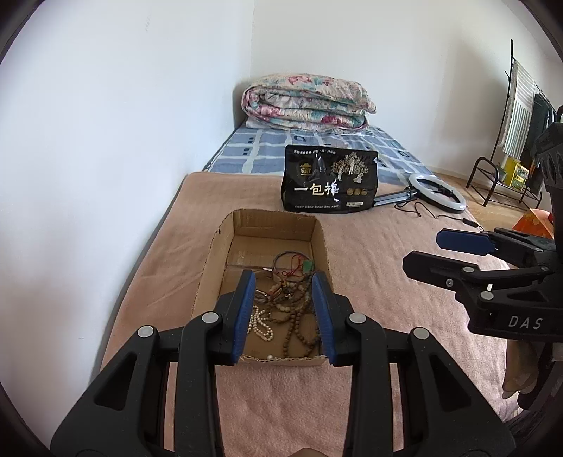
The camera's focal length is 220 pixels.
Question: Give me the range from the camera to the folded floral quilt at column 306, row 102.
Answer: About 1.028 m.

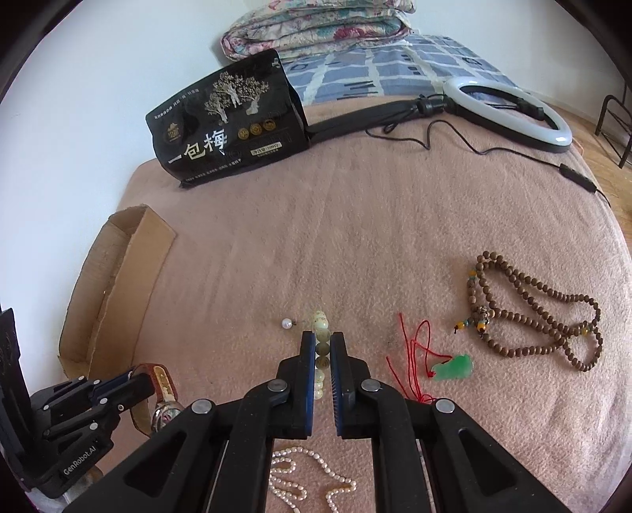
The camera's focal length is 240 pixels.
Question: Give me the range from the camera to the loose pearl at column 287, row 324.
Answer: About 0.190 m.

